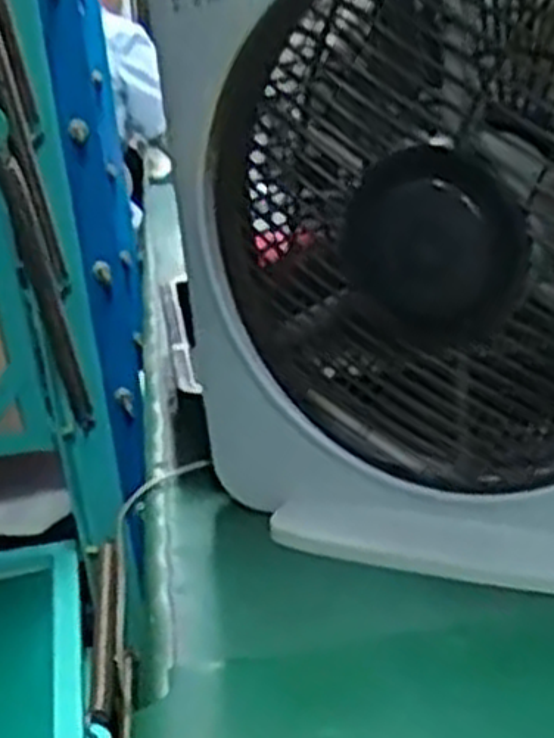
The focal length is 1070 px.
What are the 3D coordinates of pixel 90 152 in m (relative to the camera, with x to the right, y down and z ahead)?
(-0.146, -0.169, 0.910)

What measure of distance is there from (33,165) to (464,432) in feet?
1.27

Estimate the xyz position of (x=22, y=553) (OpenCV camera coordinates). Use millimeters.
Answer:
(-220, 161, 945)

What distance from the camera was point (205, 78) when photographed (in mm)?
667

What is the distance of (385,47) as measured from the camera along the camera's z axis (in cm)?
59.2

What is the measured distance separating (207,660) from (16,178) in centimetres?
40.4

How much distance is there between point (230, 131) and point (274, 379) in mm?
151

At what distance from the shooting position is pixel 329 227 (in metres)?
0.64

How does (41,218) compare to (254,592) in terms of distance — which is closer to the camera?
(254,592)

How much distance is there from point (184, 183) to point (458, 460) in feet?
0.79

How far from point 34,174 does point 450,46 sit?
0.37 meters

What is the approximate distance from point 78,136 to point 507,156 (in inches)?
17.20

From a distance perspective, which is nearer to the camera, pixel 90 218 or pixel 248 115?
pixel 248 115

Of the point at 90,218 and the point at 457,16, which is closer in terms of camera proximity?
the point at 457,16

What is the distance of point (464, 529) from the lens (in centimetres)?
65.8

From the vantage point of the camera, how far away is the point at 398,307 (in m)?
0.62

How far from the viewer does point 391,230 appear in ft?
1.97

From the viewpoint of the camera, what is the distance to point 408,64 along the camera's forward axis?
583mm

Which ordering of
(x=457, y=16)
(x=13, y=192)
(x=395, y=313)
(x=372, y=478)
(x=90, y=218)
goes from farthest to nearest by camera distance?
(x=90, y=218)
(x=13, y=192)
(x=372, y=478)
(x=395, y=313)
(x=457, y=16)

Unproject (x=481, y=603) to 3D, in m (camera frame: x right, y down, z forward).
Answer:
(0.123, 0.141, 0.627)

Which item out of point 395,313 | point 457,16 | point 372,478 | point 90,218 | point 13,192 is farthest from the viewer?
point 90,218

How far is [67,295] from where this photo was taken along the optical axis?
888 mm

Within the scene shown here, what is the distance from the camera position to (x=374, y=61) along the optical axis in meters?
0.60
